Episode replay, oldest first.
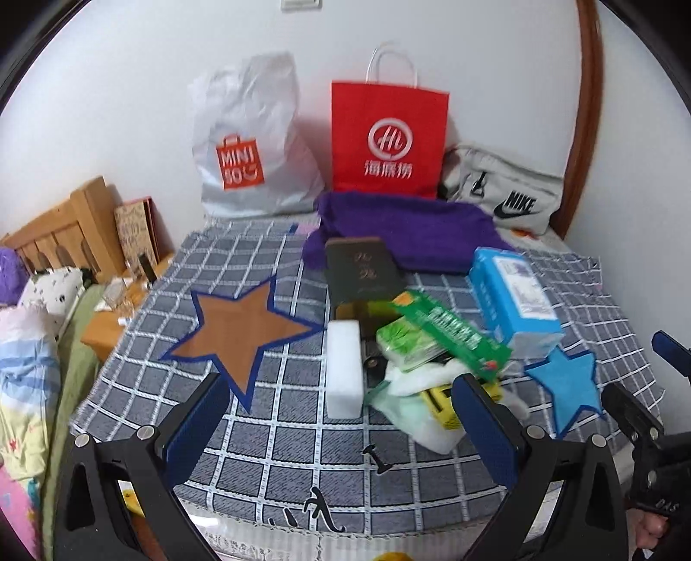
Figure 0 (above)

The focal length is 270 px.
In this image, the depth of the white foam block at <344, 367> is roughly 21.4 cm.
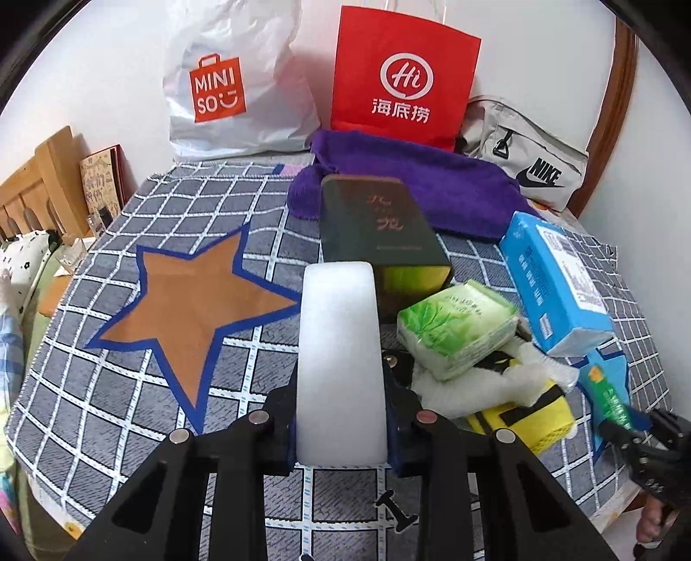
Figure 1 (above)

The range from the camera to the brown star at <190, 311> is 18.6 cm.
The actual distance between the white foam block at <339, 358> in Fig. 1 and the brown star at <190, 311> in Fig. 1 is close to 15.1 cm.
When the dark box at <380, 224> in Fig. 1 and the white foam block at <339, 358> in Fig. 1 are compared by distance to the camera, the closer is the white foam block.
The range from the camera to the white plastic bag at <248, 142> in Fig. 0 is 36.9 cm.
